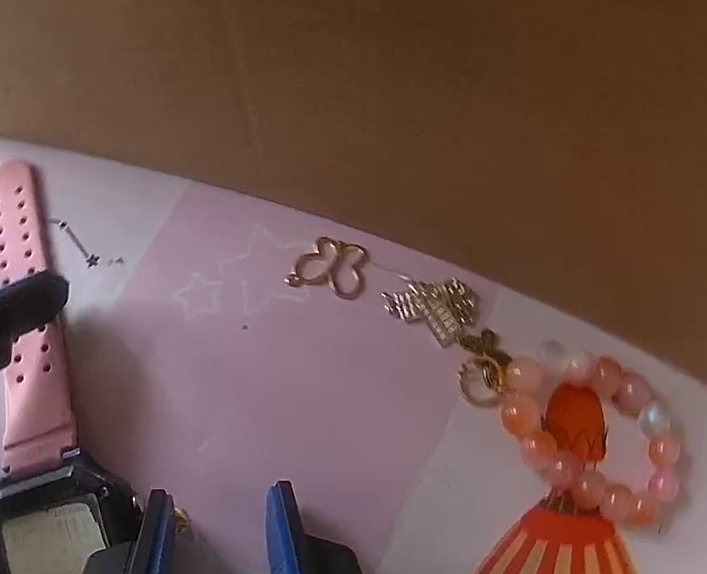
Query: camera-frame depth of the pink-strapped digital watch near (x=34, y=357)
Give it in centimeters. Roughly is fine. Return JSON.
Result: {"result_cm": 14}
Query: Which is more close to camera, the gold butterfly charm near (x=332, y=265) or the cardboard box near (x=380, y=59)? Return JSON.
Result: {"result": "cardboard box"}
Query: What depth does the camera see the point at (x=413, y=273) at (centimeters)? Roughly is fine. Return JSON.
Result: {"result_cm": 16}
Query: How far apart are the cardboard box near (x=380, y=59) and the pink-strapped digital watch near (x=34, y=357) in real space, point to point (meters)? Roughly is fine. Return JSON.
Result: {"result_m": 0.12}
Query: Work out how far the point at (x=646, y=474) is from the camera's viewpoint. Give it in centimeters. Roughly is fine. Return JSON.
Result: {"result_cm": 14}
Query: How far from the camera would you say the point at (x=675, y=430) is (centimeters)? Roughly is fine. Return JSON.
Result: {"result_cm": 15}
